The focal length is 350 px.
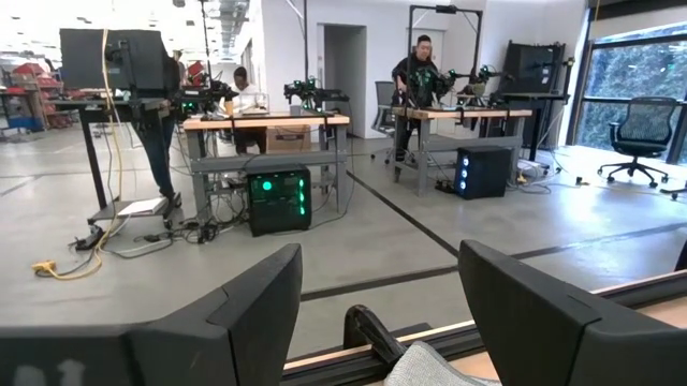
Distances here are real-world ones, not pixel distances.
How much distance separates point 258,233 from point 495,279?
2624mm

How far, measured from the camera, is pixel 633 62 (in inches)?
176.42

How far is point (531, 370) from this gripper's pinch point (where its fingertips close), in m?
0.051

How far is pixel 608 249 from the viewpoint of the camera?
234.4cm

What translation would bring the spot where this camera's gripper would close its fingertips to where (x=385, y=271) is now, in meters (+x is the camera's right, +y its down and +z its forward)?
(0.221, 0.429, 1.960)

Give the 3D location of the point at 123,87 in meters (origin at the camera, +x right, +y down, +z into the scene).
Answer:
(-1.519, -0.744, 2.345)

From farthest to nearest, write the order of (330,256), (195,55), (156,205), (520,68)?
(195,55) > (520,68) > (156,205) > (330,256)

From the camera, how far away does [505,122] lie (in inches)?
137.18

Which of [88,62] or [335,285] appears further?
[88,62]

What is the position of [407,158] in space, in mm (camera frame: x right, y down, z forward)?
(672, -428, 3885)

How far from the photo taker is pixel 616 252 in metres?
2.294

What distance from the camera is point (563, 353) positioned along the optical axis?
0.203ft

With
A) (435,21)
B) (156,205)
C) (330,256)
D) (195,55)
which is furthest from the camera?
(435,21)

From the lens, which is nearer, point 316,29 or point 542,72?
point 542,72

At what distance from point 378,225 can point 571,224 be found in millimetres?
1540

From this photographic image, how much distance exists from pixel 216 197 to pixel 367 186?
156.4 cm

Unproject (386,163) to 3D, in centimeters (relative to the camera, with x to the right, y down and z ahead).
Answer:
(52.7, -43.6, 460.4)

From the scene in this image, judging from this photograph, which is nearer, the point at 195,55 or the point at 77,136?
the point at 195,55

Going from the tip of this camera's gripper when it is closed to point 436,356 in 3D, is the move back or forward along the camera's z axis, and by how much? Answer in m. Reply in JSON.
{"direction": "forward", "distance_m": 0.191}

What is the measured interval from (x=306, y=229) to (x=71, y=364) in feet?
8.795

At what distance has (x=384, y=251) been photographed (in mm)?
2331

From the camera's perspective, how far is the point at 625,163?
4044 millimetres

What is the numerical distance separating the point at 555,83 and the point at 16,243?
508.5 cm

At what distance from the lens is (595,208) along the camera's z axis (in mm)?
3083

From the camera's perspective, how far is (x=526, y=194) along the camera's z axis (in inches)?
135.61

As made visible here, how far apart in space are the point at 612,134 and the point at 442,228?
2845 millimetres

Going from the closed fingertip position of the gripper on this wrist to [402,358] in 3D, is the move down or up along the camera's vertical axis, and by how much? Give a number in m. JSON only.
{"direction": "down", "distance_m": 0.121}
